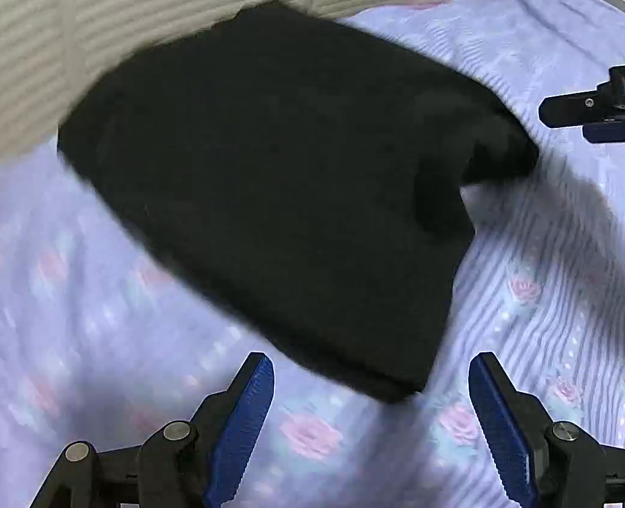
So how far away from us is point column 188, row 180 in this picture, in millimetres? 178 mm, roughly.
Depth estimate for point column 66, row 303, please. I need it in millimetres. It's 148 mm away.
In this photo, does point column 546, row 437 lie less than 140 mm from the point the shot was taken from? Yes
